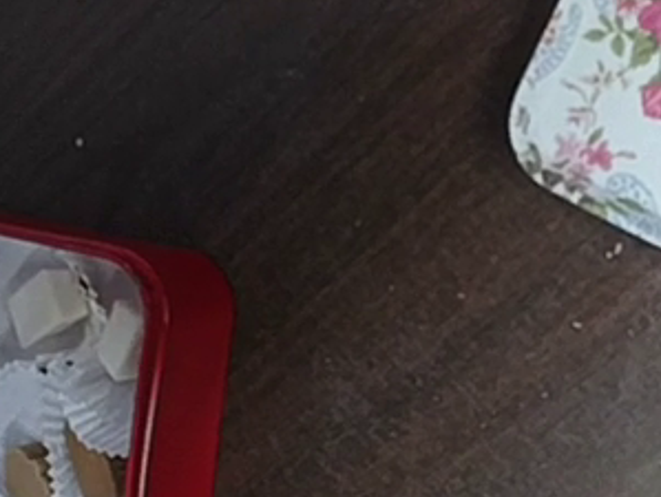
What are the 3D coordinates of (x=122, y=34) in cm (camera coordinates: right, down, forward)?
(-8.6, -8.6, 28.8)

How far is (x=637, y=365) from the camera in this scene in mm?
232

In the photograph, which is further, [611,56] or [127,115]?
[127,115]

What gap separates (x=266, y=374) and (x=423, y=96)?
114 millimetres

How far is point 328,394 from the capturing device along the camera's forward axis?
0.261 m

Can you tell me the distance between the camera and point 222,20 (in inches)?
10.86

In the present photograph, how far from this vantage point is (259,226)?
269mm

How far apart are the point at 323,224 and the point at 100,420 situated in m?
0.107

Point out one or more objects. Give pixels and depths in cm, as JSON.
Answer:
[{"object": "chocolate", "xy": [47, 310], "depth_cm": 26.9}, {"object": "red box", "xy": [191, 405], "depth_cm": 24.5}]

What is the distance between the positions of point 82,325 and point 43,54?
0.391ft

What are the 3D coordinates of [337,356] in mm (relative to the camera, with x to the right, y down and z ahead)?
(2, 38, 261)

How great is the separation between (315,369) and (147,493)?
0.075 metres

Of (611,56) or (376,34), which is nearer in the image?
(611,56)

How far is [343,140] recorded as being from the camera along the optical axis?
26.2cm

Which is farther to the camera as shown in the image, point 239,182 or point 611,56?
point 239,182

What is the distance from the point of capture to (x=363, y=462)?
25.7cm

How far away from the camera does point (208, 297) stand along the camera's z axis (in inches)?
9.90

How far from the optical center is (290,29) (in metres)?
0.268
